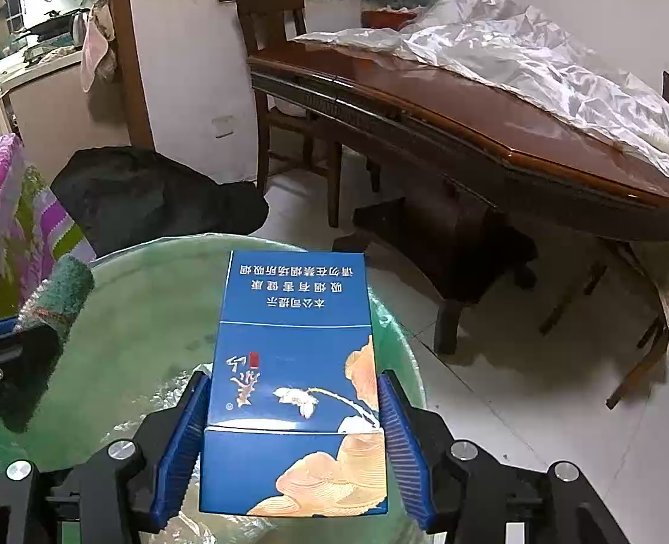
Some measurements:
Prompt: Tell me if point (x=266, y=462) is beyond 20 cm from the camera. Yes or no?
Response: No.

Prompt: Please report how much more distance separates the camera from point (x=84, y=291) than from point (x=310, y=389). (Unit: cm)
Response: 3.8 cm.

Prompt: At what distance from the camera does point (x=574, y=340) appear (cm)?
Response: 104.7 cm.

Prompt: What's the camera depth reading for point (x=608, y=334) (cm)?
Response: 107.3 cm.

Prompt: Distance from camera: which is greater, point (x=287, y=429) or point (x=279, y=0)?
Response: Point (x=279, y=0).

